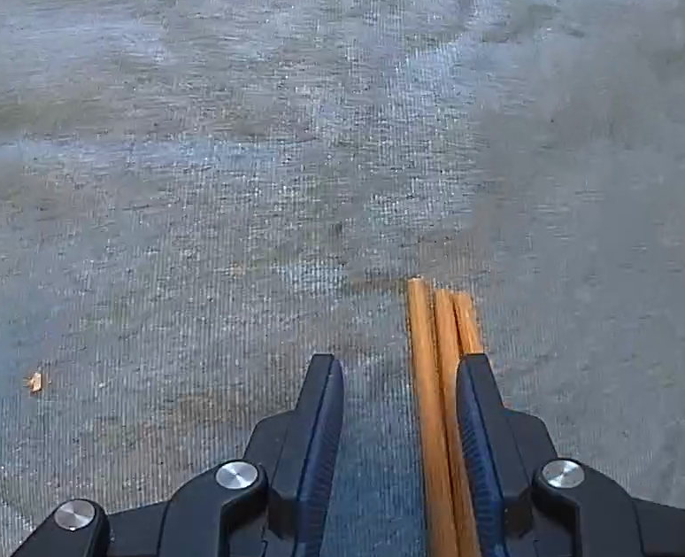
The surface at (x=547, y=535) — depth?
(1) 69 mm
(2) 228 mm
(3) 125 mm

1

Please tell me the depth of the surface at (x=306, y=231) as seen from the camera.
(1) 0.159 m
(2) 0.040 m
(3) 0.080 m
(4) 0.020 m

1

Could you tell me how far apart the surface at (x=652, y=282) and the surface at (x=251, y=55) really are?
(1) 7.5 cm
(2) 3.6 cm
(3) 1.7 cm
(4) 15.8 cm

4

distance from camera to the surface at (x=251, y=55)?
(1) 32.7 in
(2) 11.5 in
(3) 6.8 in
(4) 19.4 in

3

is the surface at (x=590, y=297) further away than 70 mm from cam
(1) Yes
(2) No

1

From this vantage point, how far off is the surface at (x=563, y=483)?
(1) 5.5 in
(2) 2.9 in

2

